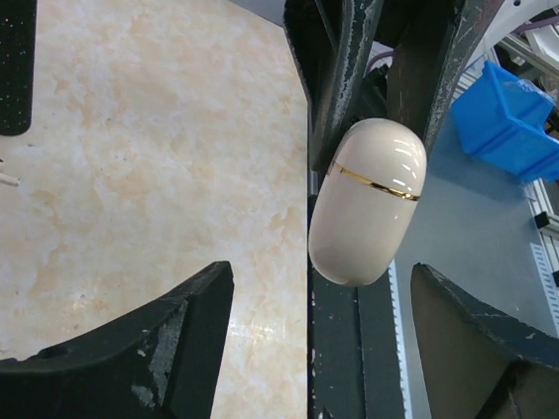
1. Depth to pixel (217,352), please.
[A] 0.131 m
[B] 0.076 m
A
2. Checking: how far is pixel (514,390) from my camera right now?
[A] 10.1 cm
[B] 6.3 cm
B
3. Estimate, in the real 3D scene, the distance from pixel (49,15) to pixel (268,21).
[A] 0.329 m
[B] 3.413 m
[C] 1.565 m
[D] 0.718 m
A
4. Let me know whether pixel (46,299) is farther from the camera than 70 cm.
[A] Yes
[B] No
B
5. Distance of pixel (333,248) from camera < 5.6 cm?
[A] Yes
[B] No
B
